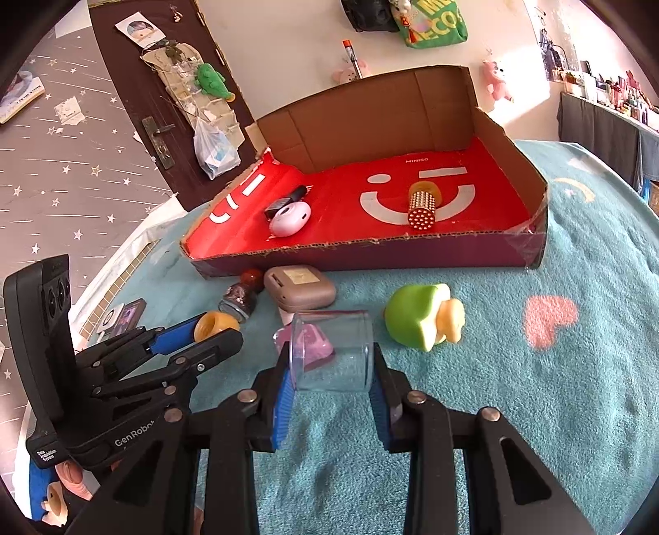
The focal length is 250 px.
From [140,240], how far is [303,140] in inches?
25.57

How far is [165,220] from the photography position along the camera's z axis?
0.745 metres

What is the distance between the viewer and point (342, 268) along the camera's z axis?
0.707 ft

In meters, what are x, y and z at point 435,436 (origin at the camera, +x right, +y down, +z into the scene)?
(0.030, 0.043, 0.058)

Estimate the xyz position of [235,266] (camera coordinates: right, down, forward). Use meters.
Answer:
(-0.099, -0.020, 0.251)

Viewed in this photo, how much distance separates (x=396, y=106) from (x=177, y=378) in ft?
1.326

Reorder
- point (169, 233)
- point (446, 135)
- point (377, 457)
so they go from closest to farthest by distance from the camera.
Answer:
point (377, 457)
point (446, 135)
point (169, 233)

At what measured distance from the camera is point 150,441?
0.162ft

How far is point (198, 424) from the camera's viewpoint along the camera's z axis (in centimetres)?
6.6

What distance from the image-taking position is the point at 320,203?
320 mm

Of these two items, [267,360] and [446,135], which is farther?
[446,135]

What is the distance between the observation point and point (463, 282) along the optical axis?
16.8cm

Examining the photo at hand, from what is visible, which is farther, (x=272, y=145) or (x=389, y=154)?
(x=272, y=145)

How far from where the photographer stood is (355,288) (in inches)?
7.98

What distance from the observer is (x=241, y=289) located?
0.733ft

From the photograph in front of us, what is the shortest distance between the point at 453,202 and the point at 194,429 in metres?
0.275

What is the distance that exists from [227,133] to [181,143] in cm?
29.3
